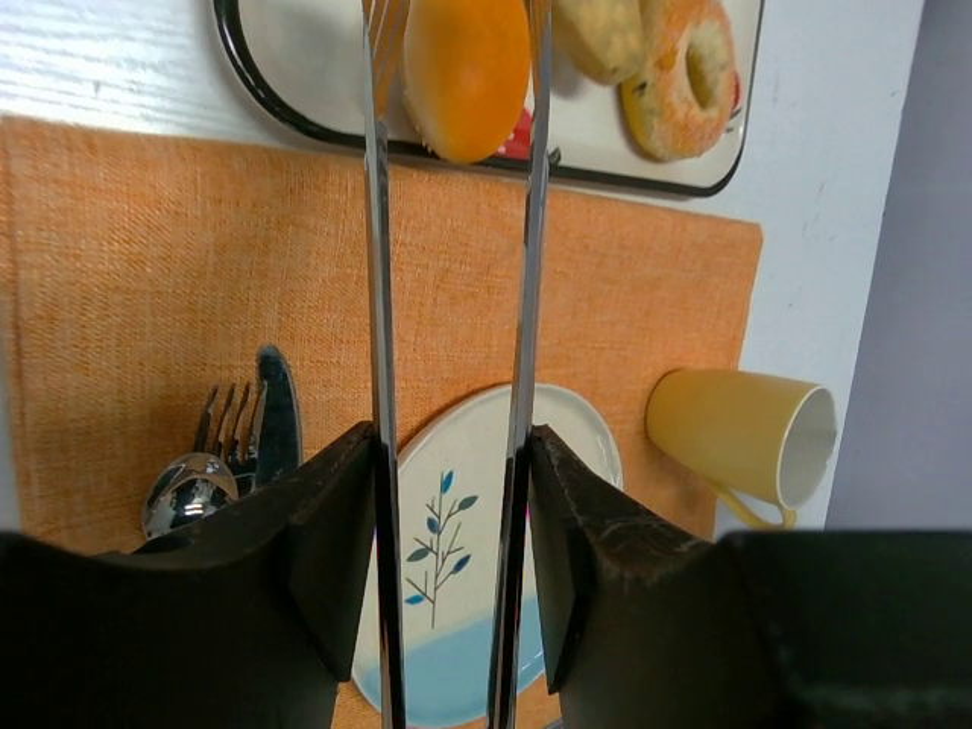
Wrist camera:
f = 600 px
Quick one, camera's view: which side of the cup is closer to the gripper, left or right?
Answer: left
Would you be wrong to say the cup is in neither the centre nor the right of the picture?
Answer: yes
